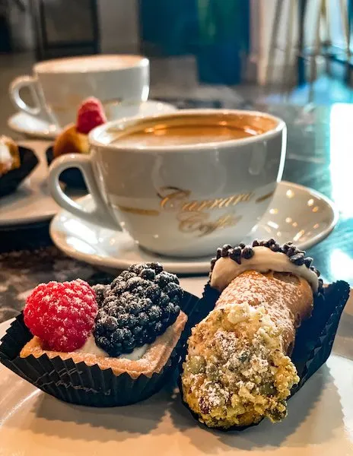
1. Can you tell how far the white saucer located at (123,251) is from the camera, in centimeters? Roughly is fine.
The white saucer located at (123,251) sits about 51 centimeters away.
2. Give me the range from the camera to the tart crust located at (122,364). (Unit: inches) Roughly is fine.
I'd say 15 inches.
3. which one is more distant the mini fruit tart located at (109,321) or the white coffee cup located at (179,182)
The white coffee cup sits farther back.
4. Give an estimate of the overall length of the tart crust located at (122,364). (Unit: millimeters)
About 59 millimeters.
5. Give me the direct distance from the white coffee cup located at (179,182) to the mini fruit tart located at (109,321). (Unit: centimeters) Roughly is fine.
It comes to 11 centimeters.
